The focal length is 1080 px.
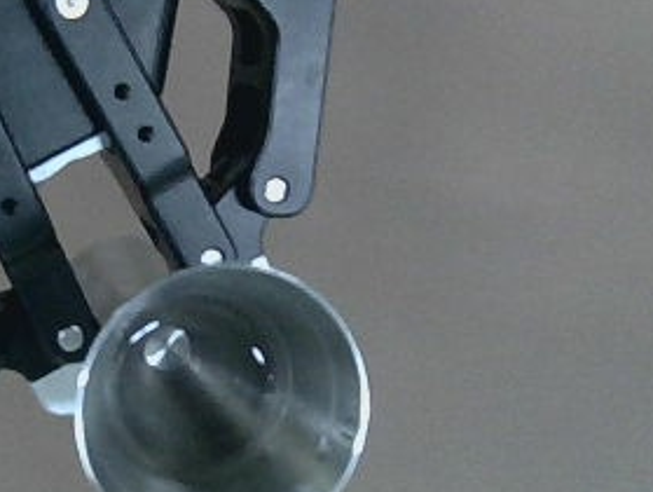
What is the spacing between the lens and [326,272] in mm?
396

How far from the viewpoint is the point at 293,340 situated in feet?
0.602

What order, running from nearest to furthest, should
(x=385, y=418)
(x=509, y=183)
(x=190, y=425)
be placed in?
1. (x=190, y=425)
2. (x=385, y=418)
3. (x=509, y=183)

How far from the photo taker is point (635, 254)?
16.73 inches

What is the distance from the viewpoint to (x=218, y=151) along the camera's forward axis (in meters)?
0.228

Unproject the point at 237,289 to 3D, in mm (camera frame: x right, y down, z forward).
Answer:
(-15, 7, 178)

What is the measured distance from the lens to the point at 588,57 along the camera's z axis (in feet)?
1.422

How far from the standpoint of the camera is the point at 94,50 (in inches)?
7.50

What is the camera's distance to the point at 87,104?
0.195 metres

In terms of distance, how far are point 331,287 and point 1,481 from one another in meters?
0.136

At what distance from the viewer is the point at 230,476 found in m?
0.185

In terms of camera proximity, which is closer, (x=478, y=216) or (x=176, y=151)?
(x=176, y=151)

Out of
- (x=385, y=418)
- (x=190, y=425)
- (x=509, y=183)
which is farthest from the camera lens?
(x=509, y=183)

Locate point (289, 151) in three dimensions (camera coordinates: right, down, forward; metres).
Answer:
(-0.007, -0.018, 0.212)

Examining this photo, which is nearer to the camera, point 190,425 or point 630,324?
point 190,425

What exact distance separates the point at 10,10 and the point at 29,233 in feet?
0.130

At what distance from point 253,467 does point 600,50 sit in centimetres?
29.7

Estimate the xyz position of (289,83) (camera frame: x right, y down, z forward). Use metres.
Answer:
(-0.007, -0.031, 0.209)

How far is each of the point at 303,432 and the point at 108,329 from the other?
0.042 m

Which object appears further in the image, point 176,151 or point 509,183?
point 509,183

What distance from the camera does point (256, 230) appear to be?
218 mm

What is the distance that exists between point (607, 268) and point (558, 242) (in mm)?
21

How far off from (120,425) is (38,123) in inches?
2.23
